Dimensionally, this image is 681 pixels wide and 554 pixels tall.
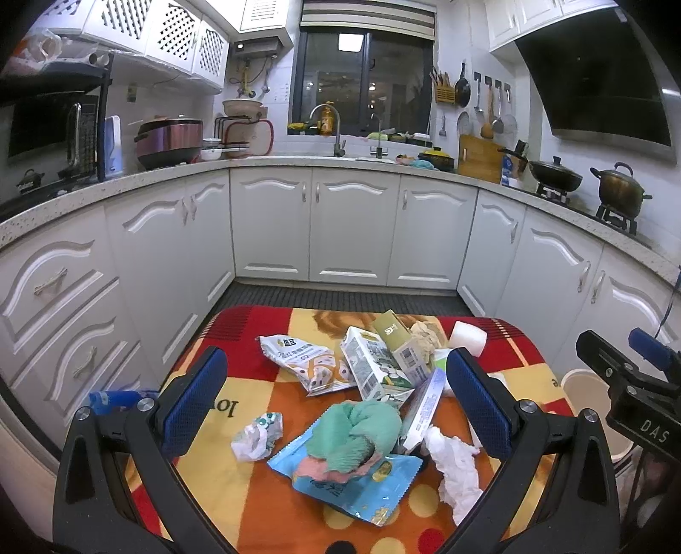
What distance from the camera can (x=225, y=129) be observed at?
1575 millimetres

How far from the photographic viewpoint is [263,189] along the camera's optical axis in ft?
4.252

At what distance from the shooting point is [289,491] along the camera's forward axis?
181mm

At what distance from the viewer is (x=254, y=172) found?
1252 mm

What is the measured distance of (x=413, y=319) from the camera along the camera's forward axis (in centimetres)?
45.1

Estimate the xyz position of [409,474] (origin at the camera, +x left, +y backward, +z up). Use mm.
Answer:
(-64, -177, -172)

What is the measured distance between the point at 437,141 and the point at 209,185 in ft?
5.161

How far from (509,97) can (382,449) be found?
2096mm

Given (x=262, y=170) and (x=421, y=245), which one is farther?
(x=421, y=245)

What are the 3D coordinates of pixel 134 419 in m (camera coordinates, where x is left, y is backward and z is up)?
(0.061, -0.053, -0.042)

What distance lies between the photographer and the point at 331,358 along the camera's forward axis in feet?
1.023

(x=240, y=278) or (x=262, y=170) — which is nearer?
(x=262, y=170)

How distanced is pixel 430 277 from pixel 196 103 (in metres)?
1.941

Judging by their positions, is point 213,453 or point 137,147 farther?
point 137,147

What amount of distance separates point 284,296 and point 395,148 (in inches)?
48.83

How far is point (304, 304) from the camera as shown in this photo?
55.35 inches

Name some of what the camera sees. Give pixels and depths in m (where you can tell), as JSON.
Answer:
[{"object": "table", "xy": [273, 507]}, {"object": "long box", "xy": [422, 409], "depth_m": 0.224}, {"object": "small wrapper ball", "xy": [256, 437], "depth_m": 0.200}, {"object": "crumpled tissue", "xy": [458, 469], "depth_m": 0.161}, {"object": "blue packet", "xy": [353, 486], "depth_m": 0.171}, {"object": "green cloth", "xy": [356, 435], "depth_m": 0.182}]

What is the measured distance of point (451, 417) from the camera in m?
0.262
